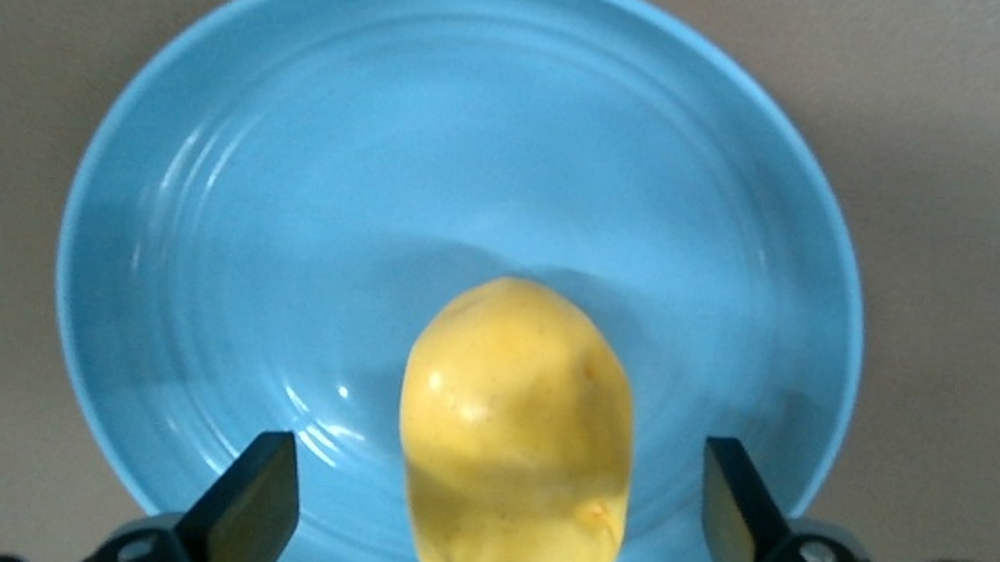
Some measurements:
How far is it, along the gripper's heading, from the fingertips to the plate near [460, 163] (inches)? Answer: 0.6 in
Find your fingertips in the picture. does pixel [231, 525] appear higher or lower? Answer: lower
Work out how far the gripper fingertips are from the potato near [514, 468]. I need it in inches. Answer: 1.0 in
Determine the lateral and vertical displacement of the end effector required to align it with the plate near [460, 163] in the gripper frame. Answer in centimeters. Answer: 1.2 cm to the left, 6.7 cm up
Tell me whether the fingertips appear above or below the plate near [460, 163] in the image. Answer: below
